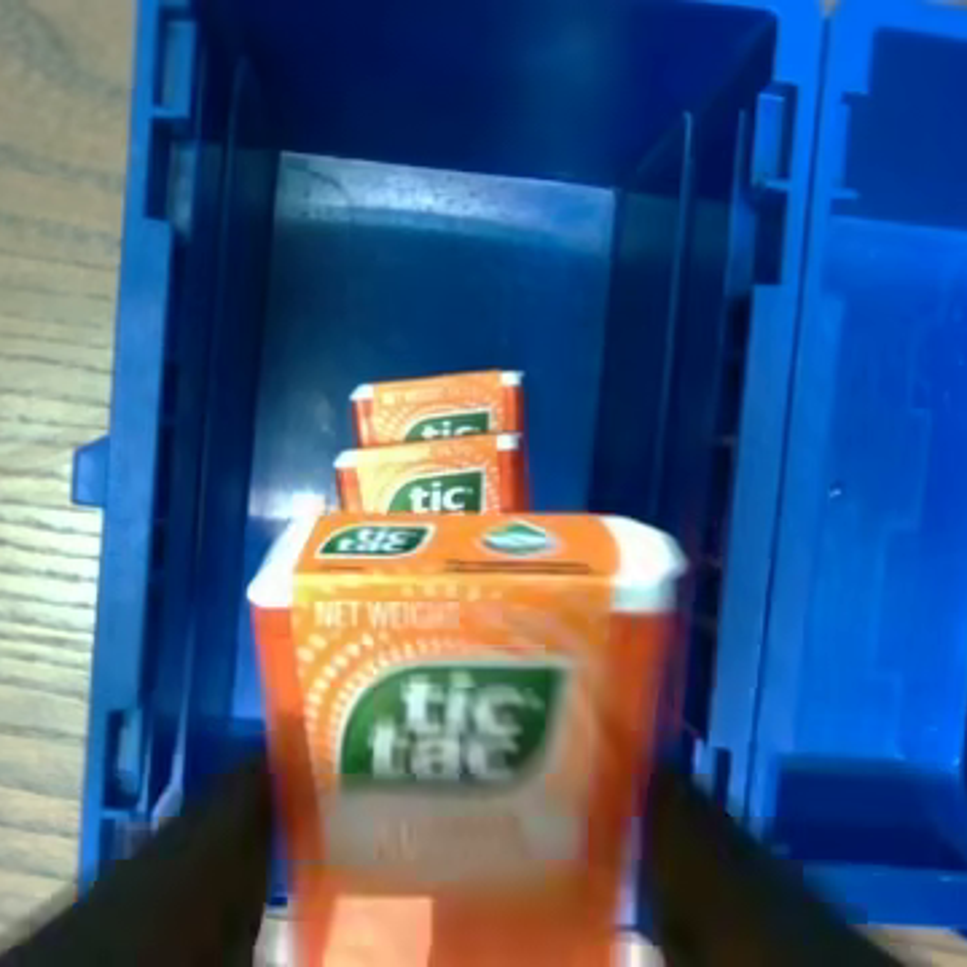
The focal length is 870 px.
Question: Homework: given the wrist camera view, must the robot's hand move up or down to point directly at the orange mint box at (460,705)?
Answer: Up.

